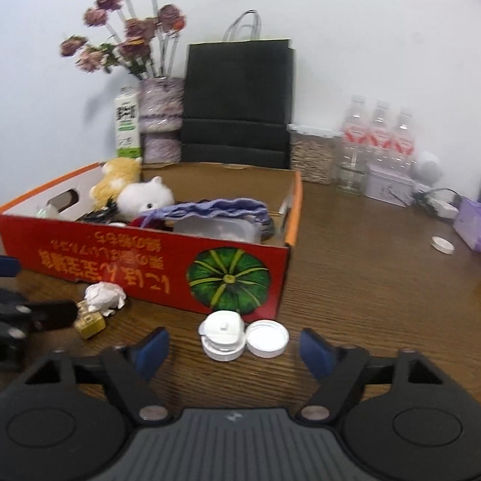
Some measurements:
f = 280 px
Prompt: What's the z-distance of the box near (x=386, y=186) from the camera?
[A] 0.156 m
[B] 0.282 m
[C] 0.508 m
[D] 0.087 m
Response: C

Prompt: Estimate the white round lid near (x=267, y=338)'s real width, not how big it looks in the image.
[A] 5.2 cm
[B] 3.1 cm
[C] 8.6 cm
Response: B

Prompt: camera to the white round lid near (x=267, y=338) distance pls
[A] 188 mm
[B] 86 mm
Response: A

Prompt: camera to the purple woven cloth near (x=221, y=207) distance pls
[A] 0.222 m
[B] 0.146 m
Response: A

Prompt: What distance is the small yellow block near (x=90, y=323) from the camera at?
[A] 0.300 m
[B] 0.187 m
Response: B

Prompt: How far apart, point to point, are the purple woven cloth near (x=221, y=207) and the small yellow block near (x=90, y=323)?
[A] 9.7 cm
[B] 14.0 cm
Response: B

